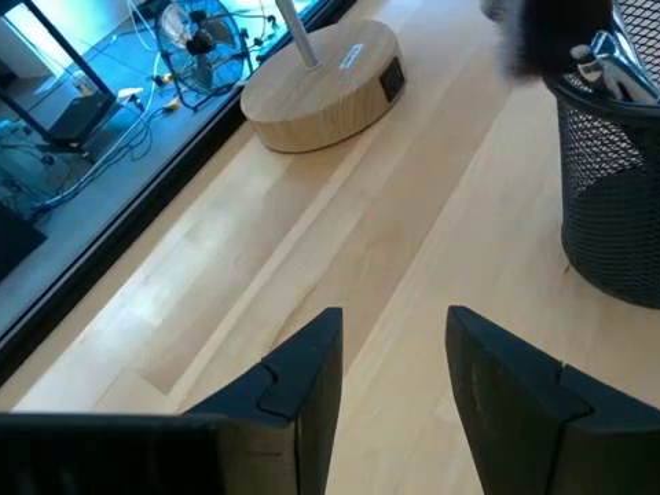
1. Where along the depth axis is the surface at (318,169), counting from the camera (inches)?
roughly 13 in
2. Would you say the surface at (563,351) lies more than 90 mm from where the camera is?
yes
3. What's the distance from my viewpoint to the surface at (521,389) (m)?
roughly 0.06 m
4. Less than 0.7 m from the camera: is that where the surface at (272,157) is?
yes
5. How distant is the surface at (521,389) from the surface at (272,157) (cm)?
roughly 33 cm
